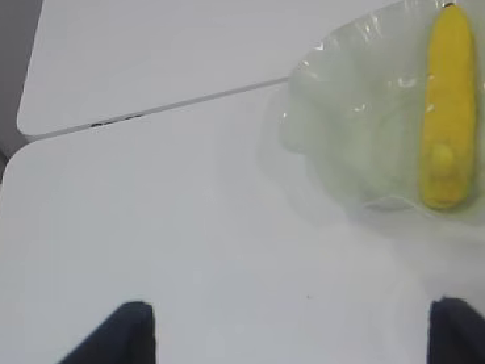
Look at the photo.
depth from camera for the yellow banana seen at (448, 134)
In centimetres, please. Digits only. 44.4
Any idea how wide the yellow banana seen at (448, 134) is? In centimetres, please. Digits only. 3.6
